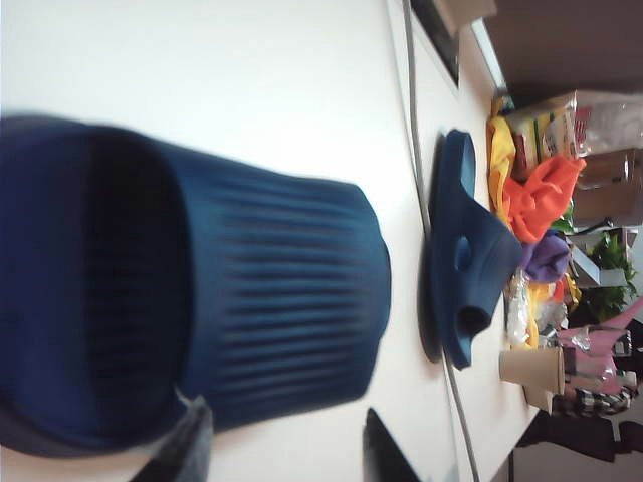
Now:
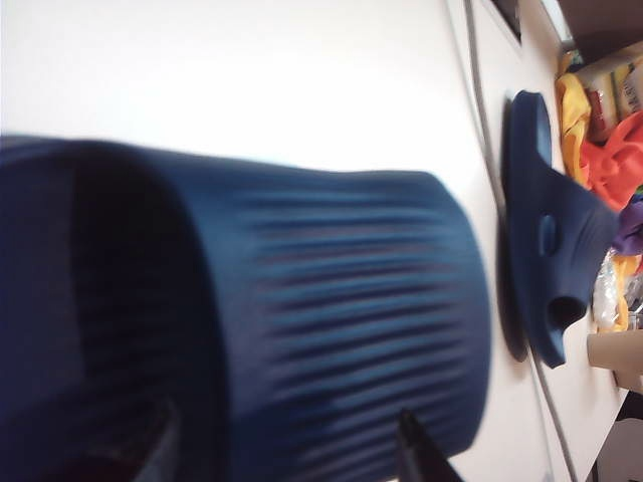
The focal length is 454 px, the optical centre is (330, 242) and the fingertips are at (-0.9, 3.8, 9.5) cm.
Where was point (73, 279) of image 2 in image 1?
[84, 229]
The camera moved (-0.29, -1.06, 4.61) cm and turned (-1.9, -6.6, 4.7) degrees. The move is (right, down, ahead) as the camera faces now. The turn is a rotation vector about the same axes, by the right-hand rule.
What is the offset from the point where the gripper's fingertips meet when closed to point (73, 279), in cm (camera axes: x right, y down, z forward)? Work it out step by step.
Match in image 1: (84, 229)
Lens distortion: small
Corrected for the turn = (84, 229) rotated by (1.9, 6.6, -4.7) degrees = (147, 232)
Disparity in x = 147 - 73 = 74 px
Pixels from centre = 147 - 330 = -183 px
Depth = (focal length × move right - pixels from centre × move ahead) / disparity = (454 × (-0.29) - (-183) × 4.61) / 74 = (-131.66 - (-843.63)) / 74 = 711.97 / 74 = 9.6 cm
Right of the camera = (x - centre x) × depth / focal length = (73 - 330) × 9.6 / 454 = -5.4 cm
Down from the camera = (y - centre y) × depth / focal length = (279 - 242) × 9.6 / 454 = 0.8 cm
From the fingertips = (right, down, depth) - fingertips = (-5.4, 0.8, 9.6) - (-0.9, 3.8, 9.5) = (-4.5, -3.0, 0.1) cm
If I closed now, would that point be between the fingertips? no
